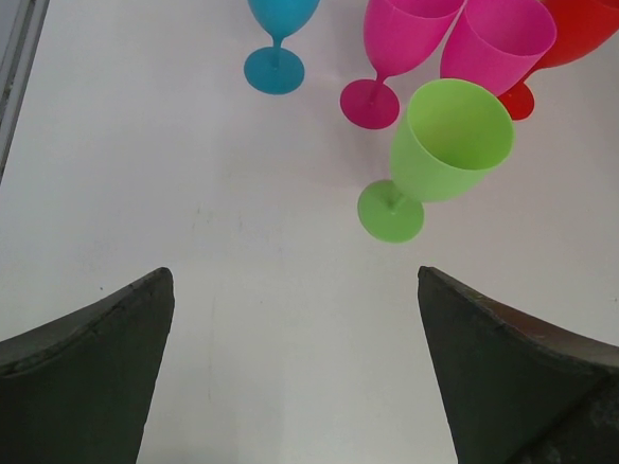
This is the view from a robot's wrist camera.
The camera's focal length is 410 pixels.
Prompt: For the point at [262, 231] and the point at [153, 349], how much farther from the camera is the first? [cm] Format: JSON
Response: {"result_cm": 30.4}

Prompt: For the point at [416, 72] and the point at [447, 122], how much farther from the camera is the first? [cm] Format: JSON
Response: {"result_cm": 18.7}

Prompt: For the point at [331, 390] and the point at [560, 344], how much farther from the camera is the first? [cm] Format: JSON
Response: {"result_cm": 30.5}

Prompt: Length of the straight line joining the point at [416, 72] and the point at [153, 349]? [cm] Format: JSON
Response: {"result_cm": 51.4}

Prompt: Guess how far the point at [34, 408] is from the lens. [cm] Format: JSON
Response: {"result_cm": 7.0}

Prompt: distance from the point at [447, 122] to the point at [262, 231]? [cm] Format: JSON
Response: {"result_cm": 20.7}

